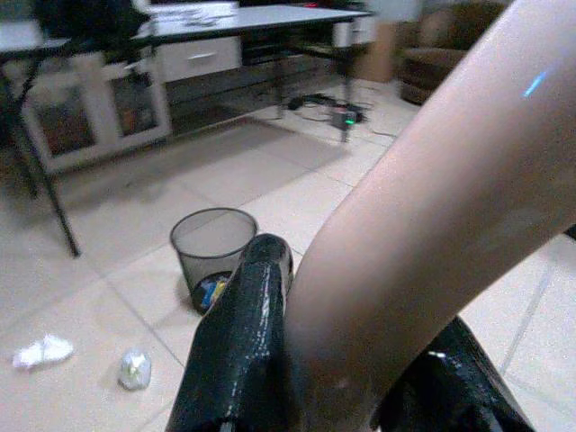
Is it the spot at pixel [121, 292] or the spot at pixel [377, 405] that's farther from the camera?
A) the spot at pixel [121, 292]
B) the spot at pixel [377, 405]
A
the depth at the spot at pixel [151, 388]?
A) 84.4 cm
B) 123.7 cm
A
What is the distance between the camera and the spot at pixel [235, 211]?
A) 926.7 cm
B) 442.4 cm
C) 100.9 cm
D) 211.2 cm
C
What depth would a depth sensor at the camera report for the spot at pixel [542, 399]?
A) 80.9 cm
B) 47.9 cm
A
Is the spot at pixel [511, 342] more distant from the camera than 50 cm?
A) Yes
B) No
A
